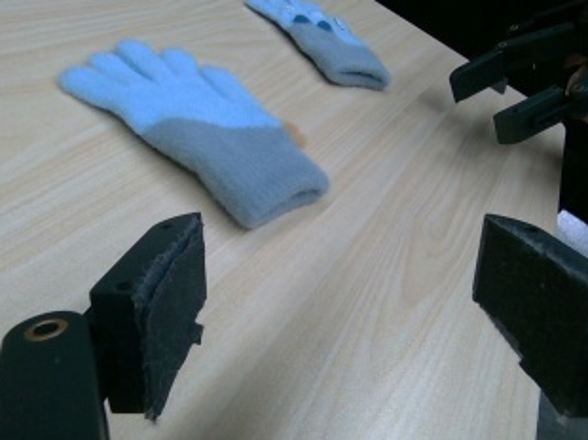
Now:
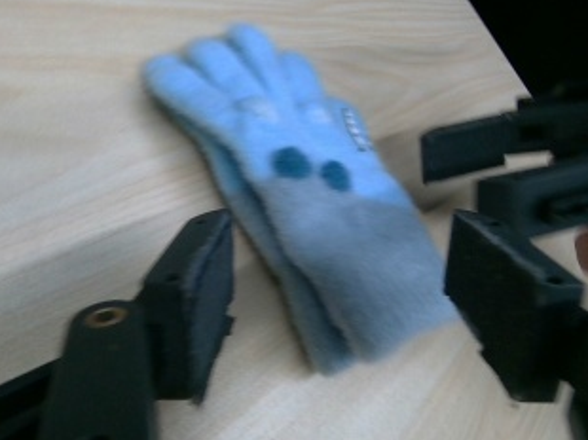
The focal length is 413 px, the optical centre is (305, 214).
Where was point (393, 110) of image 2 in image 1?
[273, 64]
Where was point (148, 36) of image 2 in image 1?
[50, 64]
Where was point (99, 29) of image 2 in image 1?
[11, 68]
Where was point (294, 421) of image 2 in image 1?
[239, 267]
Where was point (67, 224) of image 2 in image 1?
[26, 183]
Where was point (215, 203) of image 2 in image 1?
[135, 151]
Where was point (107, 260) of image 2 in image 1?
[62, 198]
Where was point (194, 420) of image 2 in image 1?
hidden
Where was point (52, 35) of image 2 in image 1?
out of view
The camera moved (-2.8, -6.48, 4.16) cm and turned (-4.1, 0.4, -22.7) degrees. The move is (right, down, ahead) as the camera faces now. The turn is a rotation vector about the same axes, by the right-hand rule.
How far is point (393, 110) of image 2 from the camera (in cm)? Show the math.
In image 1: (273, 64)
Lens distortion: small
Without the rotation = (273, 64) rotated by (4.1, -0.4, 22.7) degrees = (337, 29)
Disparity in y = 29 − 110 = -81 px
Pixels from centre = 29 − 214 = -185 px
Depth = (focal length × move down − pixels from centre × move ahead) ÷ disparity = (413 × (-6.48) − (-185) × 4.16) ÷ (-81) = (-2676.24 − (-769.6)) ÷ (-81) = -1906.64 ÷ (-81) = 23.5 cm
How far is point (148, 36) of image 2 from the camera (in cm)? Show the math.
In image 1: (50, 64)
Lens distortion: small
Without the rotation = (50, 64) rotated by (4.1, -0.4, 22.7) degrees = (123, -63)
Disparity in y = -63 − 36 = -99 px
Pixels from centre = -63 − 214 = -277 px
Depth = (focal length × move down − pixels from centre × move ahead) ÷ disparity = (413 × (-6.48) − (-277) × 4.16) ÷ (-99) = (-2676.24 − (-1152.32)) ÷ (-99) = -1523.92 ÷ (-99) = 15.4 cm
